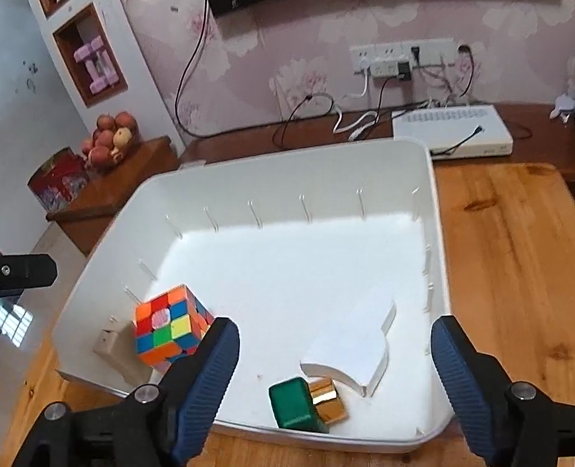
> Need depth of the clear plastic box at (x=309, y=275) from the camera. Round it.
not in the image
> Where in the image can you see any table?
(x=517, y=251)
